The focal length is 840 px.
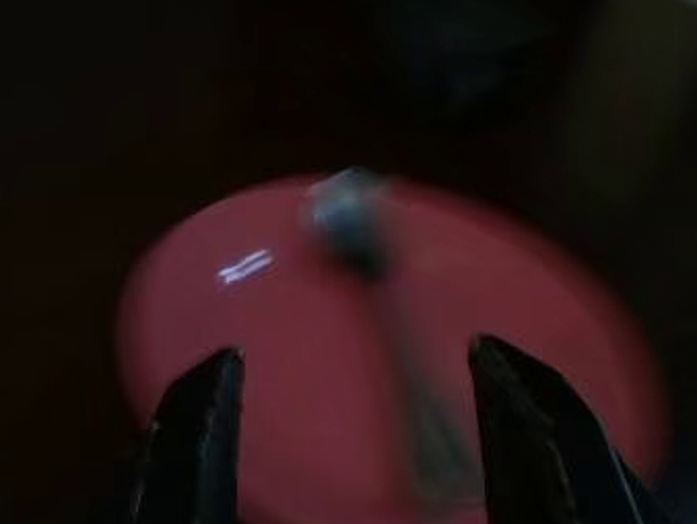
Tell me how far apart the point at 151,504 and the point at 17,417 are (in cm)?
22.8

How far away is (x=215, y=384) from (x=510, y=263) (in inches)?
11.75

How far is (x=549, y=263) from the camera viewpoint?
390 millimetres

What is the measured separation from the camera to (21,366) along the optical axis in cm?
29.8

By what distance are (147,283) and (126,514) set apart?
0.258 meters

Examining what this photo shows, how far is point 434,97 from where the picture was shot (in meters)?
0.530

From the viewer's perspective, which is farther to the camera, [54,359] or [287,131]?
[287,131]

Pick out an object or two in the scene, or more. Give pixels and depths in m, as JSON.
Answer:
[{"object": "plate", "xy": [382, 368], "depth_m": 0.326}]

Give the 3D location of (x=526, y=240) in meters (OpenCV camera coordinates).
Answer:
(0.083, -0.010, 0.405)

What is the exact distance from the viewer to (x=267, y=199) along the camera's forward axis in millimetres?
381

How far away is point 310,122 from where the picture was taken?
1.591 ft

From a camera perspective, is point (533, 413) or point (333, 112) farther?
point (333, 112)

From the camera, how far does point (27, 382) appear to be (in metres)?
0.292

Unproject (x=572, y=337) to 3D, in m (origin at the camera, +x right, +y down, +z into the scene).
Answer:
(0.092, 0.031, 0.358)

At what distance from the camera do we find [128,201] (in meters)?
0.386

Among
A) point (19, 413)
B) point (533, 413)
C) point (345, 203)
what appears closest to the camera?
point (533, 413)

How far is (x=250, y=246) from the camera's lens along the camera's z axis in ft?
1.177

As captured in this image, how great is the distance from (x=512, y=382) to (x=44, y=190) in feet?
1.081
